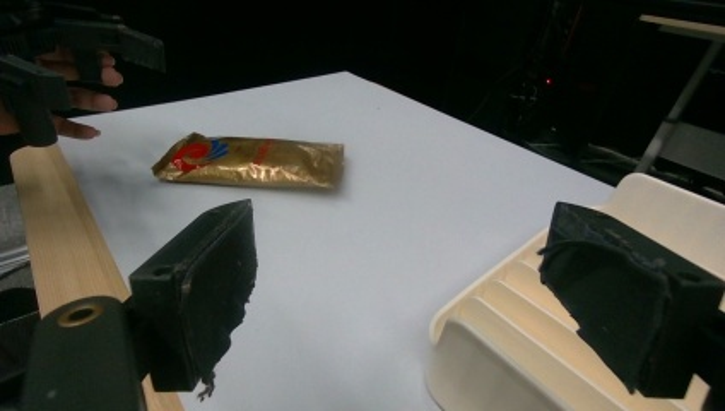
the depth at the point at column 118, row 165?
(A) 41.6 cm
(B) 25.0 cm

(A)

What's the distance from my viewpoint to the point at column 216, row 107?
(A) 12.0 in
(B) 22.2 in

(B)

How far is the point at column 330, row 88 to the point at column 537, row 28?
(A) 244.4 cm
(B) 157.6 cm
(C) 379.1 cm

(B)

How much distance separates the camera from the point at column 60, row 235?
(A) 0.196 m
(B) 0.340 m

(B)

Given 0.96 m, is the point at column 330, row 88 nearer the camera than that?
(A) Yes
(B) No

(A)

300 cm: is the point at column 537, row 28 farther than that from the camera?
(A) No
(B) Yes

(A)

